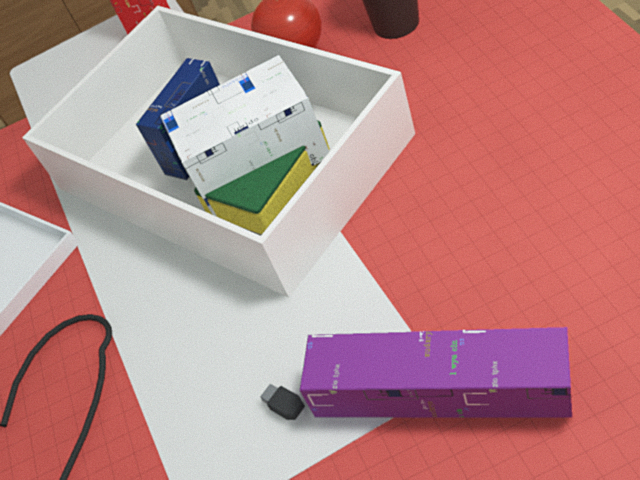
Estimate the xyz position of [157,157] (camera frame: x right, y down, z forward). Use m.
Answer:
(-0.154, -0.078, 0.812)

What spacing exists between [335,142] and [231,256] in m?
0.16

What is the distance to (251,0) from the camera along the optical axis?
2.31 metres

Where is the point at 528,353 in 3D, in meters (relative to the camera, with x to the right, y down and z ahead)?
(0.140, 0.076, 0.575)

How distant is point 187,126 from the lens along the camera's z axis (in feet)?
2.45

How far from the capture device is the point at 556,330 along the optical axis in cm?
58.0

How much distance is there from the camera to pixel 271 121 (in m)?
0.73

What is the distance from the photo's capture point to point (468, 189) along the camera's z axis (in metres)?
0.73

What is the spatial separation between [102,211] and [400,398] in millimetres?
381

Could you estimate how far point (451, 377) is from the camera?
57.9cm

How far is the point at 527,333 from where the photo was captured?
0.58 metres

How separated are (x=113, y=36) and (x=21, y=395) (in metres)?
0.47

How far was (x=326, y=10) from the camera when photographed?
938mm

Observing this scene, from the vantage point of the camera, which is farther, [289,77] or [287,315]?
[289,77]

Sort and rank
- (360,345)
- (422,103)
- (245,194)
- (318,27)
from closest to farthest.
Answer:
(360,345) → (245,194) → (422,103) → (318,27)

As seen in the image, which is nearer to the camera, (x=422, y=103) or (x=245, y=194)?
(x=245, y=194)

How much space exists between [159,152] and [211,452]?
0.30m
